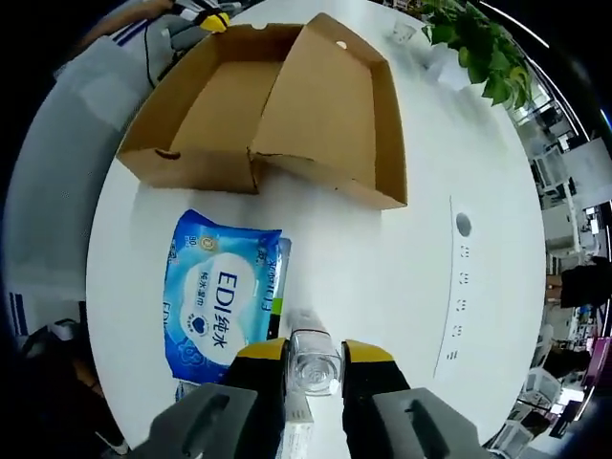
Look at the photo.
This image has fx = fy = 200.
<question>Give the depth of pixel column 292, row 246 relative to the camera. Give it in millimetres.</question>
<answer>217</answer>
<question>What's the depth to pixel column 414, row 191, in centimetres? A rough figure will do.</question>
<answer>26</answer>
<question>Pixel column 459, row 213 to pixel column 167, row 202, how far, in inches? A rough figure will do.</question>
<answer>17</answer>
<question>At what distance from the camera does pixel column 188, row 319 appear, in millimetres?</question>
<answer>160</answer>
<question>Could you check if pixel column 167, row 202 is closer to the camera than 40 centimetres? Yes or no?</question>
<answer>Yes</answer>
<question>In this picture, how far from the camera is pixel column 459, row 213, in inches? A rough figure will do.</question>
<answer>11</answer>
